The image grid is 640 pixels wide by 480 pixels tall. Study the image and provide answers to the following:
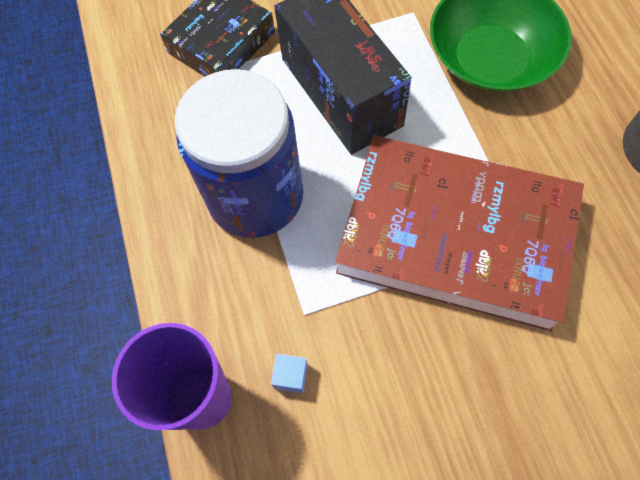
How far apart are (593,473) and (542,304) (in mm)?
131

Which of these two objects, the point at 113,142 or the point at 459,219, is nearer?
the point at 459,219

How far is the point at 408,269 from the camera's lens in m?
0.495

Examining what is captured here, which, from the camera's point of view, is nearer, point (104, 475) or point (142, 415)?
point (142, 415)

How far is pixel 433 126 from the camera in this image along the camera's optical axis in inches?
22.78

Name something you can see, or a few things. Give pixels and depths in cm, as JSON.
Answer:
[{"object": "box", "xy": [218, 34], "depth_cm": 59.6}, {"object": "bowl", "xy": [501, 41], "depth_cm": 61.1}]

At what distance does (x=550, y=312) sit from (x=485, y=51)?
27.8 centimetres

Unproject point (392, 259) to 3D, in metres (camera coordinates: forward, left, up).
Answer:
(0.499, -0.060, -0.016)

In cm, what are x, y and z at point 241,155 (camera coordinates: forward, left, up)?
(42.3, 5.5, 5.9)

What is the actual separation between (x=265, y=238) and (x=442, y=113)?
0.209 m

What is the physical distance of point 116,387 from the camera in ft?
1.273

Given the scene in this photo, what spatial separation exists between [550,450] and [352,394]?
15.7 cm

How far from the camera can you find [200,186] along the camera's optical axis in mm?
470

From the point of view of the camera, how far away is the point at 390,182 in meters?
0.526

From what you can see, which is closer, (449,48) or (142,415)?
(142,415)

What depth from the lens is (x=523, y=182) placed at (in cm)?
52.1

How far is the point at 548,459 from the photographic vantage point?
465mm

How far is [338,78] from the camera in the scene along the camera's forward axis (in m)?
0.511
